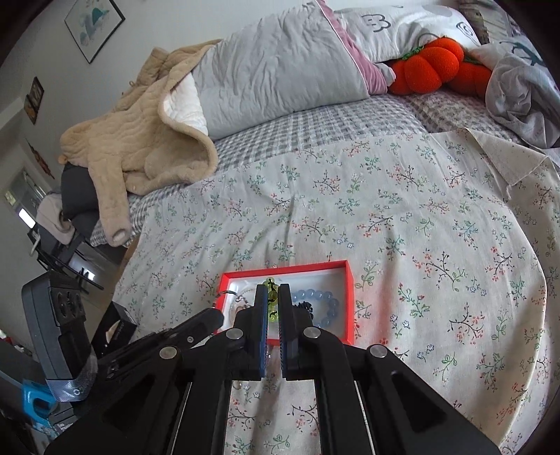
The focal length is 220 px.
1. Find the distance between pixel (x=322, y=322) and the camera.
221mm
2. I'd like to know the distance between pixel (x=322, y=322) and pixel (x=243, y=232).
274mm
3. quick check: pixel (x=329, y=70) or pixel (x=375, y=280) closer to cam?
Pixel (x=375, y=280)
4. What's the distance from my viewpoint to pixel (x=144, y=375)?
49mm
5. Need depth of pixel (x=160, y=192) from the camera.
712mm
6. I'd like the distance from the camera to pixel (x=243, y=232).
446mm
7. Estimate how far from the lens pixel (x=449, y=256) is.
224mm
